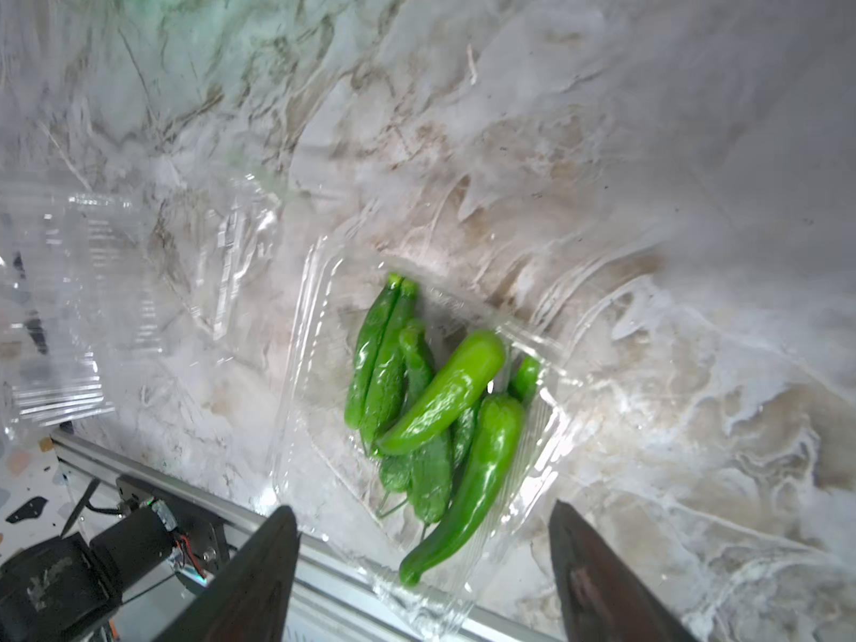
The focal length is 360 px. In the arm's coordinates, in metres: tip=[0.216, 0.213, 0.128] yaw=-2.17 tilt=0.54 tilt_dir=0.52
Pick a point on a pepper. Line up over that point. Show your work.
Pepper: at (501, 418)
Going straight down, the gripper lands at: (523, 379)
Error right in the image ~ -0.004 m
Error up in the image ~ -0.010 m
Image right, in the arm's axes = (cos(yaw), sin(yaw)) = (cos(-2.17), sin(-2.17)) = (-0.564, -0.826)
Image up, in the arm's axes = (-sin(yaw), cos(yaw)) = (0.826, -0.564)
Move = error right * image right + error up * image up = -0.004 * (-0.564, -0.826) + (-0.010) * (0.826, -0.564) = (-0.006, 0.009) m
Goal = tip + move = (0.216, 0.213) + (-0.006, 0.009) = (0.210, 0.222) m
Distance to move = sqrt((-0.006)**2 + 0.009**2) = 0.011 m
Already lined up (within 0.02 m)? 0.011 < 0.02, so yes
